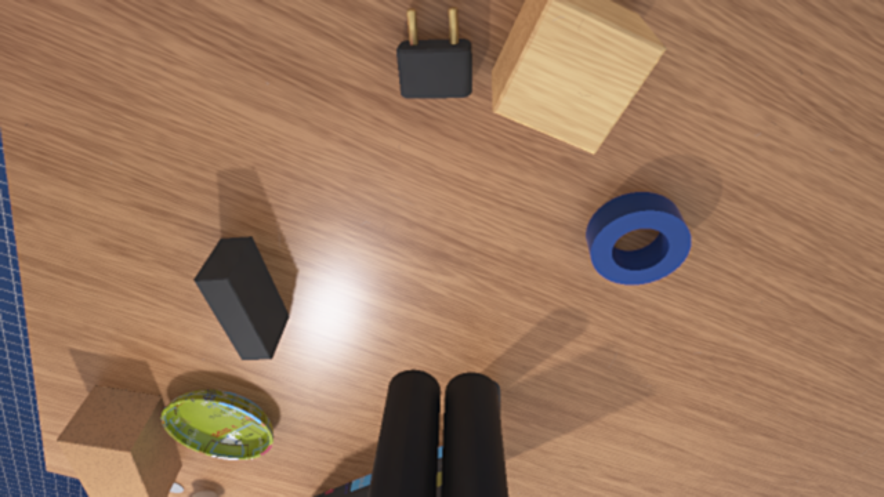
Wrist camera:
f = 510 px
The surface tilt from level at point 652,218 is 1°.
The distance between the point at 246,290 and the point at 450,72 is 18.8 centimetres.
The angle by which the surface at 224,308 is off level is 0°.
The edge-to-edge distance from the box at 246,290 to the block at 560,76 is 18.8 centimetres.
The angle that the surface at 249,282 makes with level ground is 90°.
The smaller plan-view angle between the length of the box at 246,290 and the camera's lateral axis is 82°.
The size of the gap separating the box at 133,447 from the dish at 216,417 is 0.6 centimetres.
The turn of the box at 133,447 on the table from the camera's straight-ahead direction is 6°.
